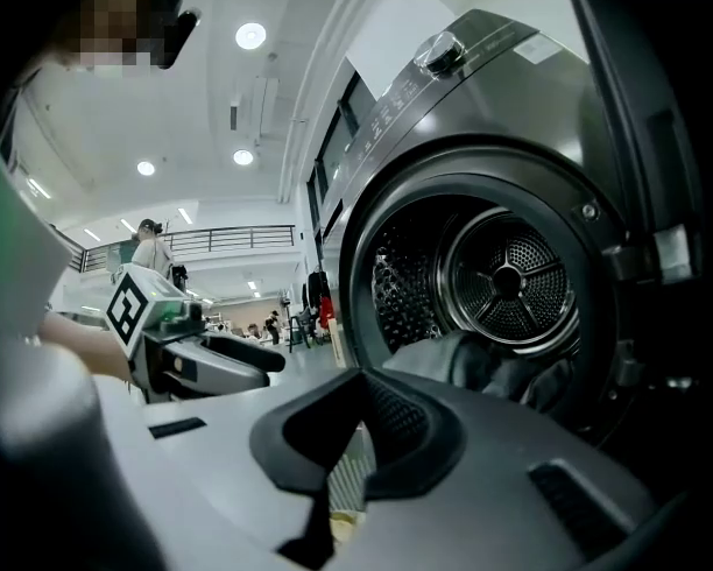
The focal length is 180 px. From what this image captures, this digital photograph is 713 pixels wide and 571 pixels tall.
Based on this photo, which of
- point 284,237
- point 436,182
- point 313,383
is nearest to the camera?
point 313,383

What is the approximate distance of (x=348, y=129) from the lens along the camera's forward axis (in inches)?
101.30

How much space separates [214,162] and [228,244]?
7.975 ft

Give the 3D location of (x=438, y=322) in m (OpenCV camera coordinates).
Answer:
(0.333, 0.151, 0.667)

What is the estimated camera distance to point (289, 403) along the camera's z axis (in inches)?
2.48

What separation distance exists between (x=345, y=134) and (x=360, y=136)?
3.751 m

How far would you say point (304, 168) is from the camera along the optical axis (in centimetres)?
428.3

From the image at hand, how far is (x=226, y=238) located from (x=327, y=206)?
5595 millimetres

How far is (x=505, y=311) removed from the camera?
1.579 ft

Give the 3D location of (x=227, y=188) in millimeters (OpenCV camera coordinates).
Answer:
(-4087, -3043, 4402)

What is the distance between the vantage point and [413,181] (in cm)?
20.5

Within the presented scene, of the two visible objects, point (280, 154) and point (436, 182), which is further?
point (280, 154)

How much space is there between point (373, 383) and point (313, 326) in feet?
11.412

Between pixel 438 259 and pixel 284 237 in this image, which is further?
pixel 284 237

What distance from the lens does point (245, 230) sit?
15.525ft

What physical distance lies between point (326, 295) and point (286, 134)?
4412 millimetres

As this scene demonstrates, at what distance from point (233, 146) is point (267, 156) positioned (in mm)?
999

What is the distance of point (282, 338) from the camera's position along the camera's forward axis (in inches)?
171.75

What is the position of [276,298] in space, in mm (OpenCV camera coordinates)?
(-2622, 447, 5496)

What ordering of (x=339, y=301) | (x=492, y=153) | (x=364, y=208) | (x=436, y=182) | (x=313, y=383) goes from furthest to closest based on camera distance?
(x=339, y=301) → (x=364, y=208) → (x=436, y=182) → (x=492, y=153) → (x=313, y=383)

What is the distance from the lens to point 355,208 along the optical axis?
0.988 feet

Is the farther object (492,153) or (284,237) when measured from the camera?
(284,237)

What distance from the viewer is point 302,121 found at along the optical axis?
3.098 metres
